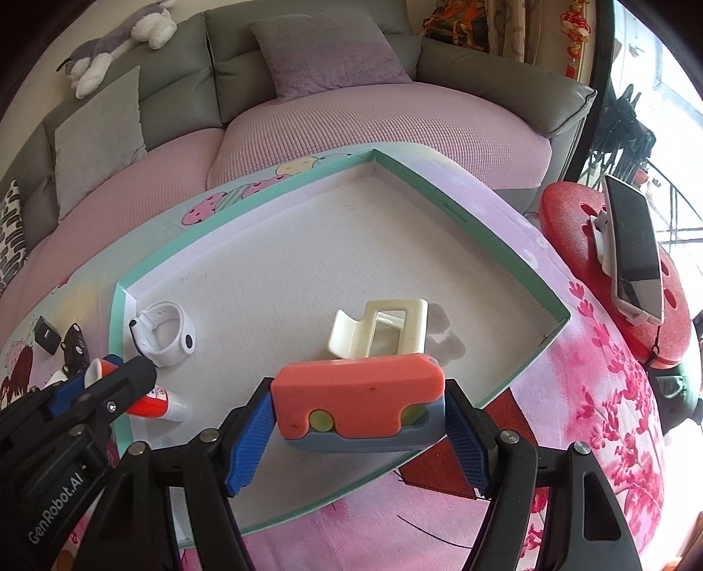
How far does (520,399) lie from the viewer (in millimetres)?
137

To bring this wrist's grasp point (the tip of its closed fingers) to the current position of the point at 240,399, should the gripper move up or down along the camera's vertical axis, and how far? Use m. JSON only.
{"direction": "down", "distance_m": 0.019}

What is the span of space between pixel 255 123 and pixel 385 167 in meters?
0.425

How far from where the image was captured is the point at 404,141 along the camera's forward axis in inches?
15.47

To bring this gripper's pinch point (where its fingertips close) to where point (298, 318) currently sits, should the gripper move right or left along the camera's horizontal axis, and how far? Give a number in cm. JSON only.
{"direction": "left", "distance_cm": 3.9}

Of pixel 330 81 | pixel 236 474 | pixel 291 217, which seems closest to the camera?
pixel 236 474

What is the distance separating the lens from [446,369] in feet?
0.496

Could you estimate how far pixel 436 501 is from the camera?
0.374ft

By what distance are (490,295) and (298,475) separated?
16.9 centimetres

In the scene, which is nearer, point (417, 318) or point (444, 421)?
point (444, 421)

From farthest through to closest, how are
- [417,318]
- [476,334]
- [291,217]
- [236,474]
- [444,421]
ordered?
[291,217]
[476,334]
[417,318]
[444,421]
[236,474]

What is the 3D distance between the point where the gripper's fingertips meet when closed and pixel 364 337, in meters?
0.025

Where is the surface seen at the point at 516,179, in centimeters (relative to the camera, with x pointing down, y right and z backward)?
(-31.6, 38.6, -51.5)

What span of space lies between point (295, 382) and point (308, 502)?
78 millimetres

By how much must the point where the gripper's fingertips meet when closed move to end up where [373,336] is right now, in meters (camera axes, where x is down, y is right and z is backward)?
(-0.023, 0.008, -0.011)

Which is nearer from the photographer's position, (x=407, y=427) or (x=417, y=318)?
(x=407, y=427)

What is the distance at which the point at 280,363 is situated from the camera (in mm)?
162

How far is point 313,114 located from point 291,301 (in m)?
0.455

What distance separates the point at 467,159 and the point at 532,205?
0.358 m

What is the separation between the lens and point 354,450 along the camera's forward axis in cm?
9.9

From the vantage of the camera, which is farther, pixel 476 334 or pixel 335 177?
pixel 335 177

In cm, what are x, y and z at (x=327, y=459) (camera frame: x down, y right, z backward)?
(8.2, -1.6, -13.1)

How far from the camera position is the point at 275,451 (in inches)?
5.31

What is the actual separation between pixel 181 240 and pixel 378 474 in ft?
0.779

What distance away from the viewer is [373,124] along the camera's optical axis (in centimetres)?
38.9

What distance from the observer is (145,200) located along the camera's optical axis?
0.349 metres

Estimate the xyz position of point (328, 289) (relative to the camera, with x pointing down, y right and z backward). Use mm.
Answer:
(-14, -19, -187)
